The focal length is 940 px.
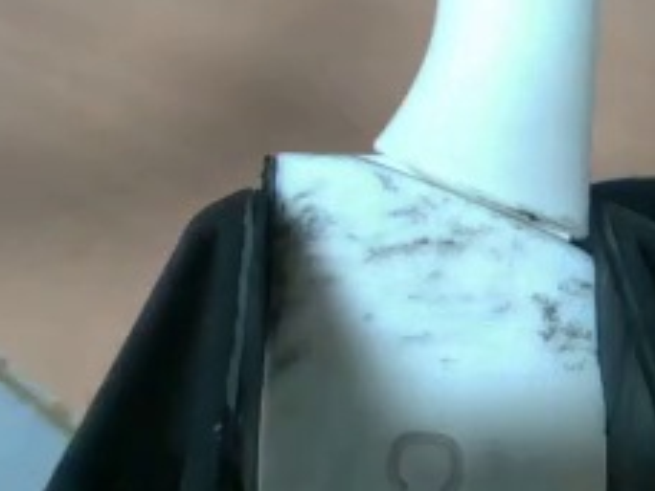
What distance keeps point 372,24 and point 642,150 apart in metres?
0.262

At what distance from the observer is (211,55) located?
2.600ft

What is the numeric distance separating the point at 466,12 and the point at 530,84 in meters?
0.014

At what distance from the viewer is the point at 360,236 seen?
0.429ft

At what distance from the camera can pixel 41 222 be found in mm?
741

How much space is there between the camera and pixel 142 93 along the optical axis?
797 millimetres

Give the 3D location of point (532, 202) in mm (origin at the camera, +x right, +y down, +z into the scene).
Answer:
(29, -6, 132)

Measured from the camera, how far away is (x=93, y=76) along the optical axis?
839 mm

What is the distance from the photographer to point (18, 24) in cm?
94.7

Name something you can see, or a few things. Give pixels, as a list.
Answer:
- knife (446, 400)

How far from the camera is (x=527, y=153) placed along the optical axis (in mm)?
133

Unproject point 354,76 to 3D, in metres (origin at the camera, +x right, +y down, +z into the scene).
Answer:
(0.021, -0.129, 0.712)

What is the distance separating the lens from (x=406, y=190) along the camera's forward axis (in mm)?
132
